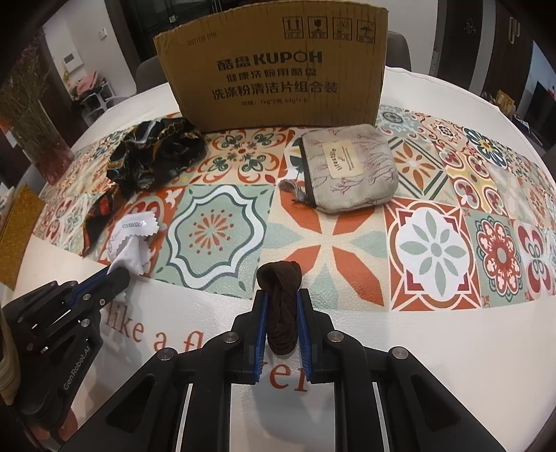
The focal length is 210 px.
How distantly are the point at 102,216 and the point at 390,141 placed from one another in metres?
0.341

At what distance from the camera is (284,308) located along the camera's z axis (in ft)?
0.385

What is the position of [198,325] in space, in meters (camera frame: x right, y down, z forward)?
(-0.057, 0.060, 0.132)

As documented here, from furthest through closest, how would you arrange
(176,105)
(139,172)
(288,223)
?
(176,105), (139,172), (288,223)

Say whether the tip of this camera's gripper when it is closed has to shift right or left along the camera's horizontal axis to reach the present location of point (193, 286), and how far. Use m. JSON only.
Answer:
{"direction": "left", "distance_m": 0.066}

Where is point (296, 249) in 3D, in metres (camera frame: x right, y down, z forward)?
(0.011, 0.007, 0.152)

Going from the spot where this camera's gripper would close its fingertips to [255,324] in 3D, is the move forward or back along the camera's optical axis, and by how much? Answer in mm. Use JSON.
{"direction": "back", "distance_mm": 42}

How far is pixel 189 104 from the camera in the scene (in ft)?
0.653

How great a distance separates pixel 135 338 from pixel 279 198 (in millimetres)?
169

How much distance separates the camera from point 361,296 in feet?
0.428

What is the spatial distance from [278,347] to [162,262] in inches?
4.56

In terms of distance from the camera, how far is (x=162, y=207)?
0.619 ft

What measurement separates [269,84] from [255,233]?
15.4cm

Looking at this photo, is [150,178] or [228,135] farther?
[228,135]

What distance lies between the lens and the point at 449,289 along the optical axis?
0.121 meters

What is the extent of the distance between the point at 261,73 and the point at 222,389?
0.781 feet

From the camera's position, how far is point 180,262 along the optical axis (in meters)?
0.157

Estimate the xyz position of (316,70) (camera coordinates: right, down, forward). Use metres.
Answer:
(0.033, -0.161, 0.155)

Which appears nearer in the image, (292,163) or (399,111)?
(292,163)

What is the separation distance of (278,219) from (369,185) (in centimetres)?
7.5

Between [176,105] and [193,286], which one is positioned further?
[176,105]

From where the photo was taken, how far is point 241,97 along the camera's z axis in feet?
0.634

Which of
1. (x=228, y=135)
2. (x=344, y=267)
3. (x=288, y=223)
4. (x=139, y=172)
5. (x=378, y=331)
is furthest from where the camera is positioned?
(x=228, y=135)

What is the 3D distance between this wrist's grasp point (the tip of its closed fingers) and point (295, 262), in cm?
2.4

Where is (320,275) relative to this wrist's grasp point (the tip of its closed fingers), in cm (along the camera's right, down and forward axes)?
(2.5, -1.2, 1.1)

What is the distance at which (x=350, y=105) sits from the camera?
185 millimetres

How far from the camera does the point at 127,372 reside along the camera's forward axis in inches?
4.50
